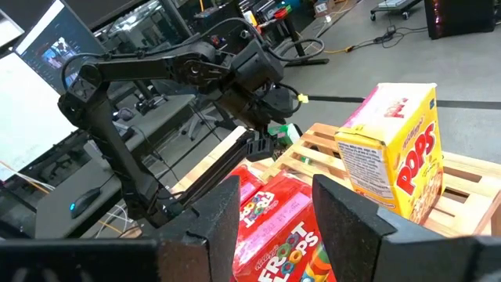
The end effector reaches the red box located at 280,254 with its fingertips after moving 0.5 cm right, 6.6 cm down and 2.7 cm forward.
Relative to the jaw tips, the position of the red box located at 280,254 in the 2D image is lower.
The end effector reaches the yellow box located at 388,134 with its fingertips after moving 7.7 cm right, 0.1 cm up and 6.2 cm forward.
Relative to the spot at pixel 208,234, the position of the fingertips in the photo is higher.
